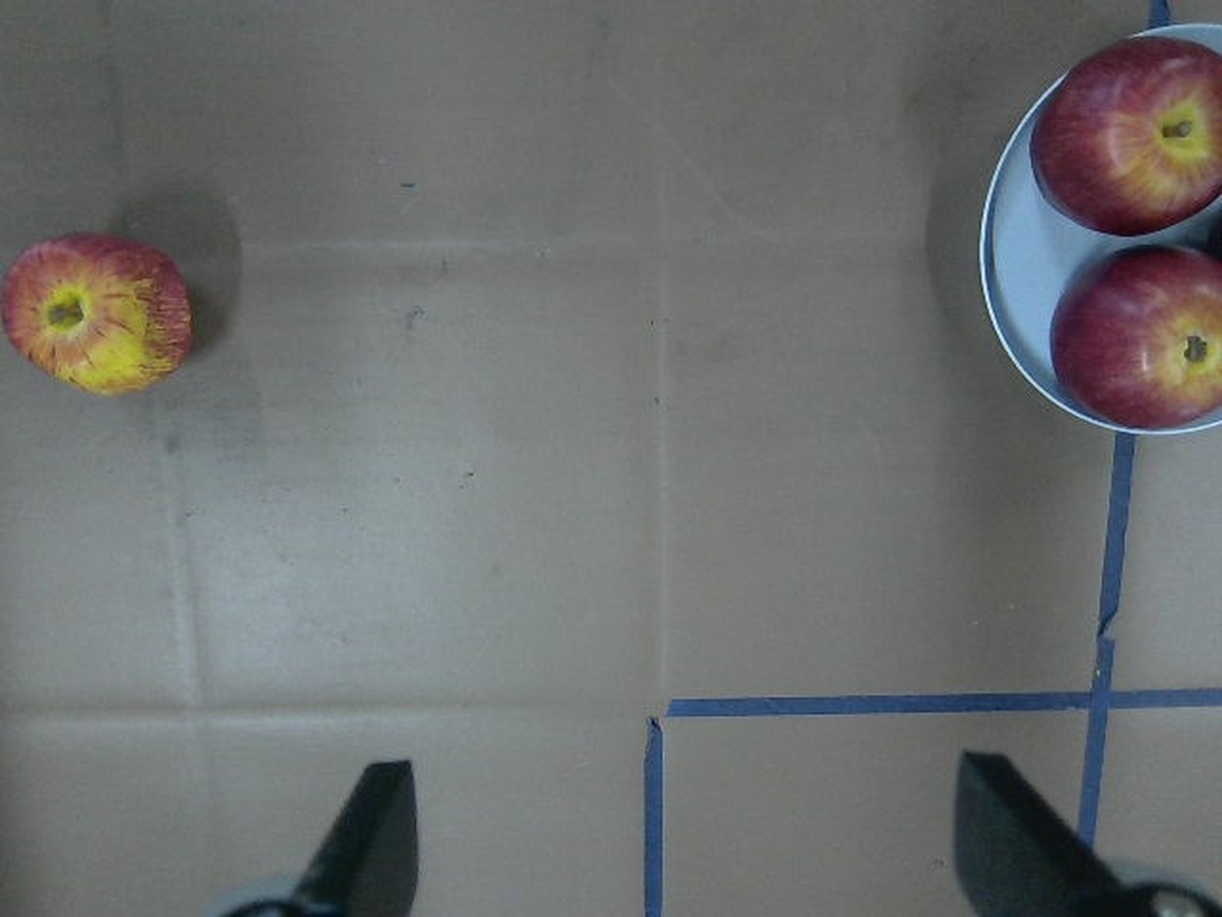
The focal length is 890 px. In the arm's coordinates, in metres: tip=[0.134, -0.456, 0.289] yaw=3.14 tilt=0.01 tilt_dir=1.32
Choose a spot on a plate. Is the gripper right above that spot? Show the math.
Plate: at (1033, 247)
Where the gripper would land: (642, 501)
Offset right in the image ~ 0.187 m
Offset up in the image ~ 0.120 m
Image right, in the arm's axes = (cos(yaw), sin(yaw)) = (cos(3.14), sin(3.14)) = (-1.000, 0.002)
Image up, in the arm's axes = (-sin(yaw), cos(yaw)) = (-0.002, -1.000)
Move = offset right * image right + offset up * image up = 0.187 * (-1.000, 0.002) + 0.120 * (-0.002, -1.000) = (-0.187, -0.120) m
Goal = tip + move = (0.134, -0.456) + (-0.187, -0.120) = (-0.053, -0.576) m
Length of the move = sqrt((-0.187)**2 + (-0.120)**2) = 0.222 m
Lined up (within 0.02 m)? 0.222 >= 0.02, so no
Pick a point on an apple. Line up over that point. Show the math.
Apple: at (96, 306)
Where the gripper would land: (642, 501)
Offset right in the image ~ -0.227 m
Offset up in the image ~ 0.100 m
Image right, in the arm's axes = (cos(yaw), sin(yaw)) = (cos(3.14), sin(3.14)) = (-1.000, 0.002)
Image up, in the arm's axes = (-sin(yaw), cos(yaw)) = (-0.002, -1.000)
Move = offset right * image right + offset up * image up = -0.227 * (-1.000, 0.002) + 0.100 * (-0.002, -1.000) = (0.227, -0.100) m
Goal = tip + move = (0.134, -0.456) + (0.227, -0.100) = (0.361, -0.556) m
Length of the move = sqrt(0.227**2 + (-0.100)**2) = 0.248 m
Lined up already (within 0.02 m)? 0.248 >= 0.02, so no
